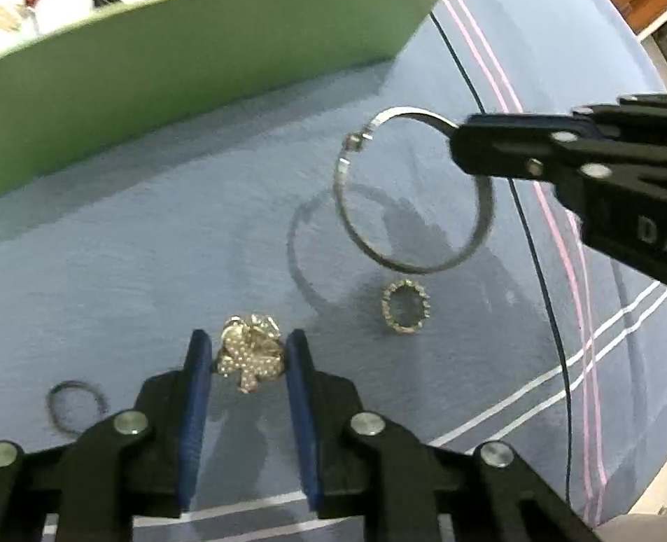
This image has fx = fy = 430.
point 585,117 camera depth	12.2 cm
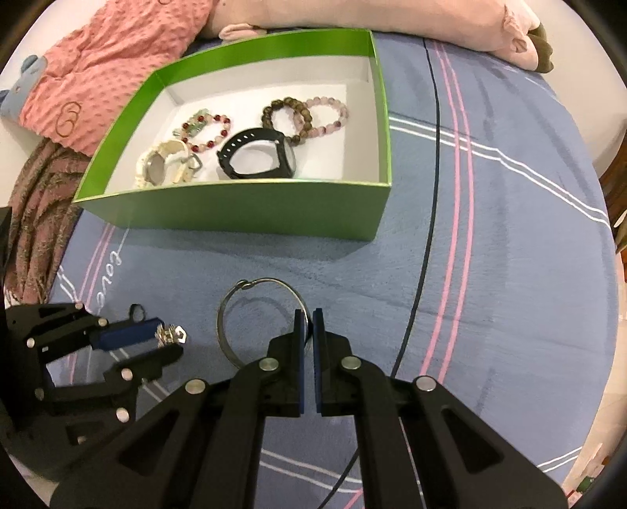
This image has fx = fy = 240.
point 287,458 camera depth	13.2 cm
